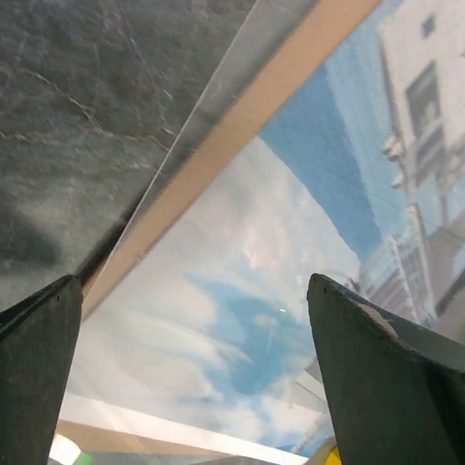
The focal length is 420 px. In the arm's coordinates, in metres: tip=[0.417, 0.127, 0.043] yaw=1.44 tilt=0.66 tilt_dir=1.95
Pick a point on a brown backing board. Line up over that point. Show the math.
Brown backing board: at (246, 121)
Where the gripper would land: (154, 249)
Gap right in the image ≈ 0.044 m
Gap up in the image ≈ 0.044 m
Image right, in the arm's axes = (cos(yaw), sin(yaw)) = (cos(1.44), sin(1.44)) = (0.130, 0.991)
Image up, in the arm's axes = (-sin(yaw), cos(yaw)) = (-0.991, 0.130)
Move = gap right × image right + gap up × image up = 0.044 × (0.130, 0.991) + 0.044 × (-0.991, 0.130) = (-0.038, 0.049) m
New position = tip + move = (0.417, 0.127) + (-0.038, 0.049) = (0.379, 0.176) m
Distance to move = √((-0.038)² + 0.049²) = 0.062 m
Lined up to begin with (within 0.02 m)? 0.062 ≥ 0.02, so no
